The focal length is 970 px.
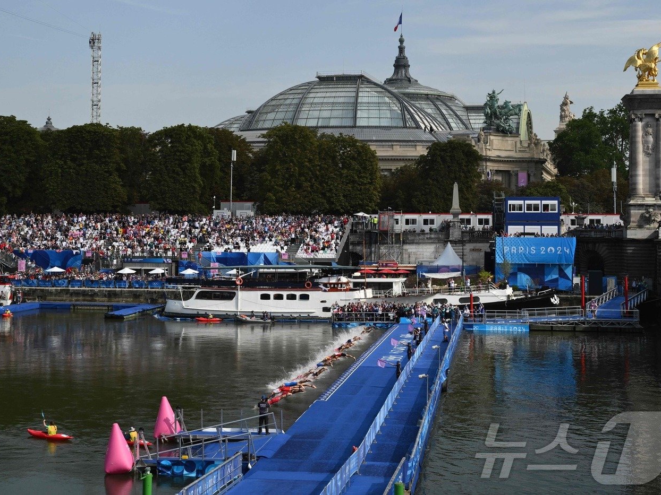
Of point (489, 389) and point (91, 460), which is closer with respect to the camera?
point (91, 460)

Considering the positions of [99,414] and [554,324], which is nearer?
[99,414]

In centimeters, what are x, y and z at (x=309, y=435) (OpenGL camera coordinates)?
(-80, -719, -3693)

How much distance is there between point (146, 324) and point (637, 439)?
157ft

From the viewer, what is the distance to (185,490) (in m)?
27.6

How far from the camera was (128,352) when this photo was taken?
63228 millimetres

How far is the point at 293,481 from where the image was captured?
103 feet

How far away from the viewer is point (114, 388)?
164 ft

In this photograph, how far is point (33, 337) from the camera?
230ft

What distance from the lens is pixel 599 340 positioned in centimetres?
6995

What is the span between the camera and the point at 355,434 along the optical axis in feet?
121

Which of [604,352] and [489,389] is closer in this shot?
[489,389]

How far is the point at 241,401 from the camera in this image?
46435 mm

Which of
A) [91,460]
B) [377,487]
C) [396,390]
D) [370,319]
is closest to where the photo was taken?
[377,487]

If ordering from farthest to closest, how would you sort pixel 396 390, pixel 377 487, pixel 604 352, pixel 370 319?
pixel 370 319 → pixel 604 352 → pixel 396 390 → pixel 377 487

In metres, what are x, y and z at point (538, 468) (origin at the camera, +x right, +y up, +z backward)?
(7.66, -8.17, -35.76)

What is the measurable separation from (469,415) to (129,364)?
23.3 metres

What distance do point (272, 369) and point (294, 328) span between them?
21.8m

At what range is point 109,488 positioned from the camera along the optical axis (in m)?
32.8

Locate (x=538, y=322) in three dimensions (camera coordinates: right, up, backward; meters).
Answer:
(16.28, -5.91, -75.97)

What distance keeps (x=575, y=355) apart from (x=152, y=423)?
31348 millimetres

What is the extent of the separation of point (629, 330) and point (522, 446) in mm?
37827

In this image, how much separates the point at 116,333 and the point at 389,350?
2425 cm
